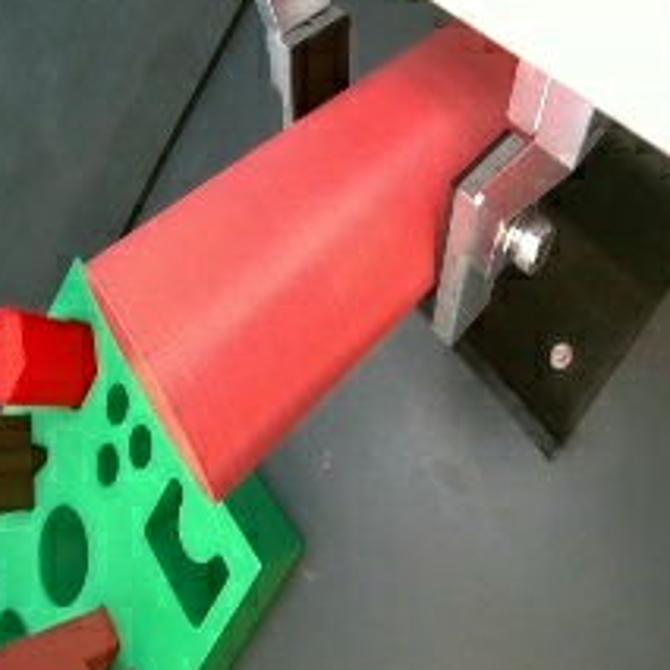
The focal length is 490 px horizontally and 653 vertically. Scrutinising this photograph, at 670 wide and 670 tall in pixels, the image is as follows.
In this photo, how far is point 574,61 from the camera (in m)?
0.065

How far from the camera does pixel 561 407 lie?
10.11 inches

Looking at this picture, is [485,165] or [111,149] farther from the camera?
[111,149]

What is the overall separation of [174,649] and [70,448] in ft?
0.445

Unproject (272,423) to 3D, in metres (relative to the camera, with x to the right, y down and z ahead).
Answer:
(-0.014, 0.015, 0.112)

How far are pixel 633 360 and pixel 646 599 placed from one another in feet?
0.294

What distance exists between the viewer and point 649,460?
24.3cm

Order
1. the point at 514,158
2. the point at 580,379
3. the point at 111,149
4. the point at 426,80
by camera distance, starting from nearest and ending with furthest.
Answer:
the point at 514,158 < the point at 426,80 < the point at 580,379 < the point at 111,149

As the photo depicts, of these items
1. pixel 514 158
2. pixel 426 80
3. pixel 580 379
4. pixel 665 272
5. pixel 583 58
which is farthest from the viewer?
pixel 580 379

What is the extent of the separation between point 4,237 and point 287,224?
0.381m

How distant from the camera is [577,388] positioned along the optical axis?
0.254 m

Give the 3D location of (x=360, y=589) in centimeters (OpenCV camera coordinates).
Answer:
(1.6, 11.9, 30.5)

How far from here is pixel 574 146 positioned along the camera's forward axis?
10.0cm

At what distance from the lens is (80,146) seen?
38.7 centimetres

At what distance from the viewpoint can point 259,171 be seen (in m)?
0.122

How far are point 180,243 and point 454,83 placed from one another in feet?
0.296

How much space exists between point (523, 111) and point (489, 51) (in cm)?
5.5

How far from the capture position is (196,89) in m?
0.401

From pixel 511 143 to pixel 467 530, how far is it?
0.206m

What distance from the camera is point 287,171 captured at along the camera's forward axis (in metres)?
0.122

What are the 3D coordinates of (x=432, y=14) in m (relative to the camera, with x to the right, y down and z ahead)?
(0.064, -0.157, 0.318)

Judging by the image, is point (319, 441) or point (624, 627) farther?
point (319, 441)

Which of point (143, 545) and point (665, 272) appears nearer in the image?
point (665, 272)
